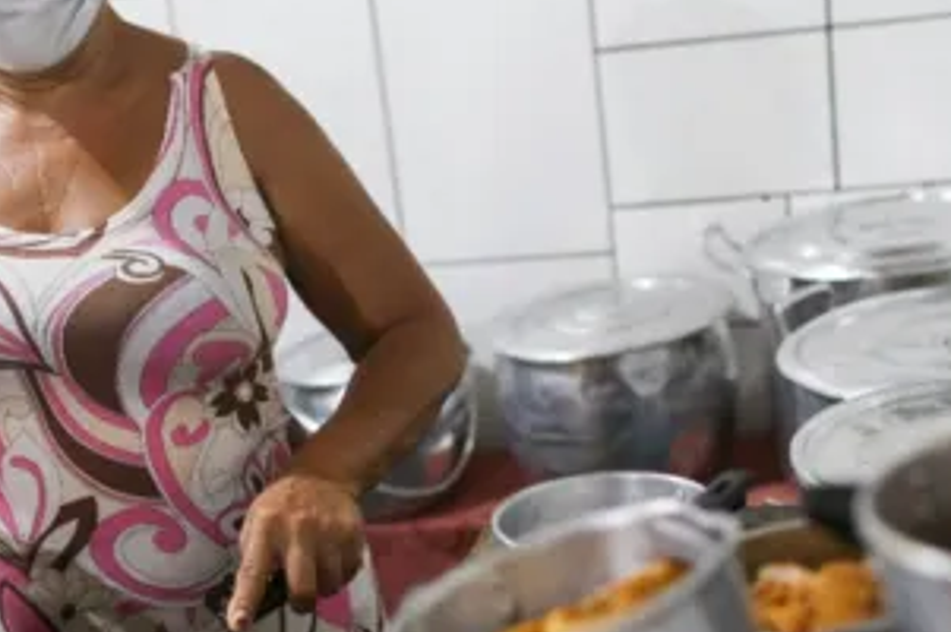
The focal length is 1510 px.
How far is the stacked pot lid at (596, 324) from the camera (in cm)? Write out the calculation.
Opposite edges: (490, 339), (729, 295)
Physical span: about 35.0 cm
Span in pixels = sqrt((729 - 490)^2 + (339 - 295)^2) = 243 px
Distance from the camera = focal length * physical span / span in pixels = 1510 * 35.0 / 243 = 217.5 cm
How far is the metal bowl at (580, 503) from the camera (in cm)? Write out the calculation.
Opposite edges: (485, 534), (701, 483)
Physical span: about 22.8 cm
Span in pixels = sqrt((701 - 485)^2 + (534 - 483)^2) = 222 px
Distance from the camera = focal length * physical span / span in pixels = 1510 * 22.8 / 222 = 155.1 cm
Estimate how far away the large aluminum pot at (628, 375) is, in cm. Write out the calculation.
Opposite edges: (492, 375), (737, 375)
Physical span: about 34.4 cm
Span in pixels = 737 - 492 = 245 px
Distance from the camera = focal length * physical span / span in pixels = 1510 * 34.4 / 245 = 212.0 cm
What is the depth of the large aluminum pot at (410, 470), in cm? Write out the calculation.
Opposite edges: (290, 426), (479, 426)
Physical span: about 29.4 cm
Span in pixels = 479 - 290 = 189 px
Distance from the camera = focal length * physical span / span in pixels = 1510 * 29.4 / 189 = 234.9 cm
